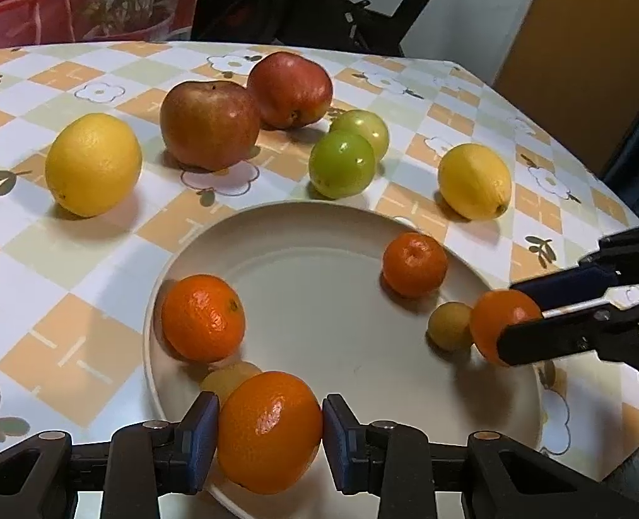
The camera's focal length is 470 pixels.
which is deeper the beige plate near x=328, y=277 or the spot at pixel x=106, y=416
the beige plate near x=328, y=277
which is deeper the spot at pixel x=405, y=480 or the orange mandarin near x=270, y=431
the orange mandarin near x=270, y=431
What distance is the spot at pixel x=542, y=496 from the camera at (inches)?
approximately 2.7 inches
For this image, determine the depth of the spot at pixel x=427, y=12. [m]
approximately 1.381 meters
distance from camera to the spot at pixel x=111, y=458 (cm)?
approximately 8.1 centimeters
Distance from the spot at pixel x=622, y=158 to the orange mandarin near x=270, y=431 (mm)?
approximately 1051 millimeters
